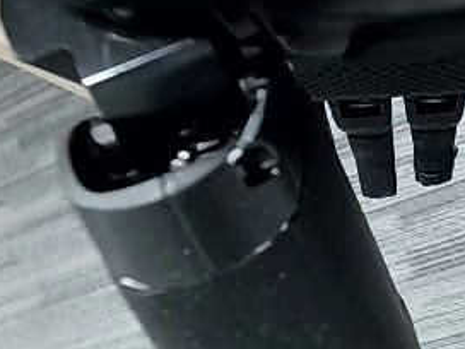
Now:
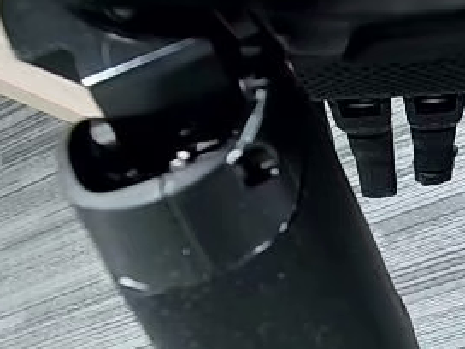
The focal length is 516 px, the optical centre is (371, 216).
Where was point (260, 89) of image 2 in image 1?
on the gripper
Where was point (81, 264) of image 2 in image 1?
hidden
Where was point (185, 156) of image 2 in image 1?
on the gripper
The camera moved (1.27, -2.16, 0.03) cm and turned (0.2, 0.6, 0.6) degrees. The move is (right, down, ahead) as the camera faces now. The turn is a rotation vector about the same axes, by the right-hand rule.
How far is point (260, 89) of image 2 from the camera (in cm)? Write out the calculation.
Match in image 1: it moves with the camera, so can't triangulate
Estimated depth ≈ 5.5 cm
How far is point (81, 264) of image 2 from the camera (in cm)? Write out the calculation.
Match in image 1: hidden, so can't triangulate
Estimated depth ≈ 77.6 cm
